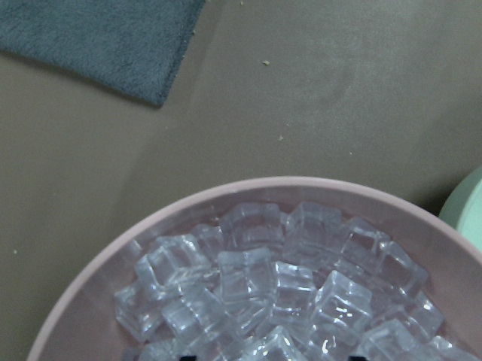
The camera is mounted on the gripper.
Prompt: i need the depth for the ice near (246, 270)
A rough figure will do.
Response: Estimated at 16 cm.

Prompt: Compared to 1 cm, is the ice near (246, 270) wider? True or false?
Response: True

